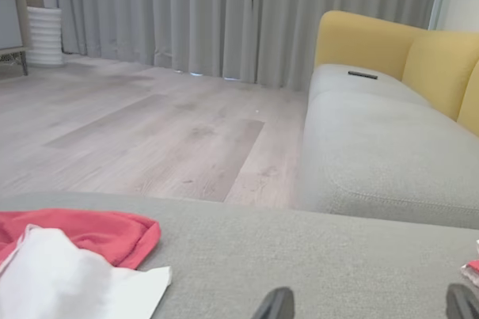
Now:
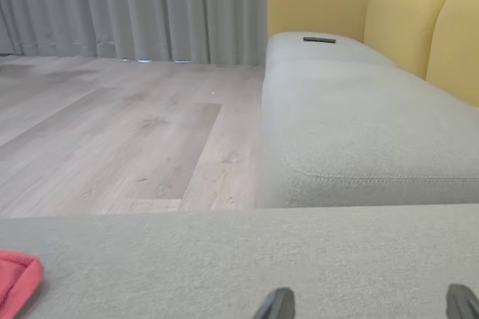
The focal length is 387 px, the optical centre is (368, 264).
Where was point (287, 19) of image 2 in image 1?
[334, 52]
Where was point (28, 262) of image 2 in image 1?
[150, 223]
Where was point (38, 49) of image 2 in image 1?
[100, 52]
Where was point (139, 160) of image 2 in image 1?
[187, 163]
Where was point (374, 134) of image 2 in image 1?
[408, 164]
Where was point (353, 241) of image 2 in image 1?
[389, 243]
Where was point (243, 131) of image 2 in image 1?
[282, 149]
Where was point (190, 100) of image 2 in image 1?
[236, 115]
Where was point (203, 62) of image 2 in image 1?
[249, 82]
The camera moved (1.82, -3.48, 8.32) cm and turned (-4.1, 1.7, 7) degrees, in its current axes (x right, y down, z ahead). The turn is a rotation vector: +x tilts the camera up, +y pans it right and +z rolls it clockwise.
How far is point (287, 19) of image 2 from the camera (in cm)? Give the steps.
Match in image 1: (334, 52)
Lens distortion: small
Without the rotation = (334, 52) rotated by (4.1, -1.7, -7) degrees = (292, 20)
Disparity in x = 292 - 287 = 5 px, too small to triangulate
Depth by eye ≈ 247.8 cm
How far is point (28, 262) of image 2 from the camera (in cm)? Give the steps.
Match in image 1: (150, 223)
Lens distortion: too large to triangulate
Depth by eye ≈ 25.3 cm
